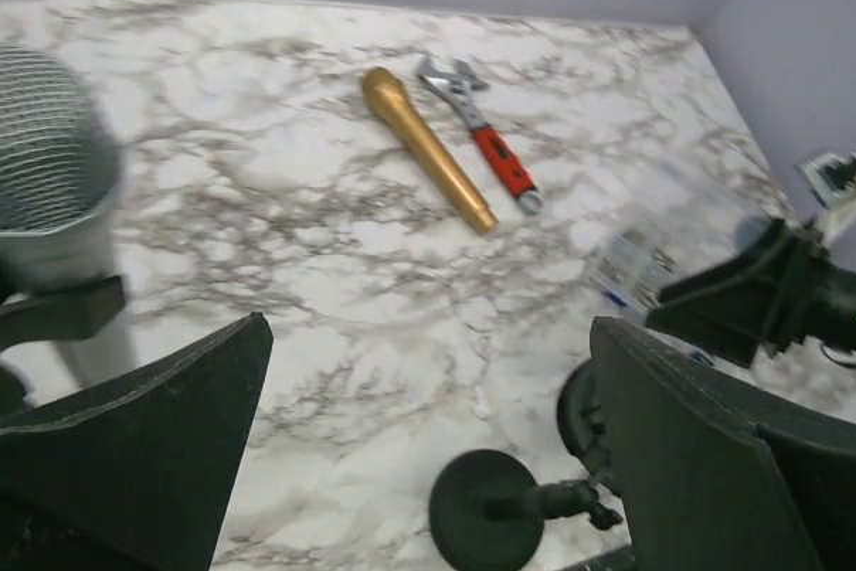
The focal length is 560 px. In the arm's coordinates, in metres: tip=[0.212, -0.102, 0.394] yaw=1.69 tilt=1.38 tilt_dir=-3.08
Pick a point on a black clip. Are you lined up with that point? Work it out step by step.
Black clip: at (57, 312)
Going straight down, the gripper lands at: (311, 487)
Offset right in the image ≈ -0.117 m
Offset up in the image ≈ 0.022 m
Image right, in the arm's axes = (cos(yaw), sin(yaw)) = (cos(1.69), sin(1.69)) = (-0.119, 0.993)
Image up, in the arm's axes = (-sin(yaw), cos(yaw)) = (-0.993, -0.119)
Move = offset right * image right + offset up * image up = -0.117 * (-0.119, 0.993) + 0.022 * (-0.993, -0.119) = (-0.008, -0.119) m
Goal = tip + move = (0.212, -0.102) + (-0.008, -0.119) = (0.204, -0.221) m
Length of the move = sqrt((-0.008)^2 + (-0.119)^2) = 0.119 m
Lined up (within 0.02 m)? 0.119 >= 0.02, so no
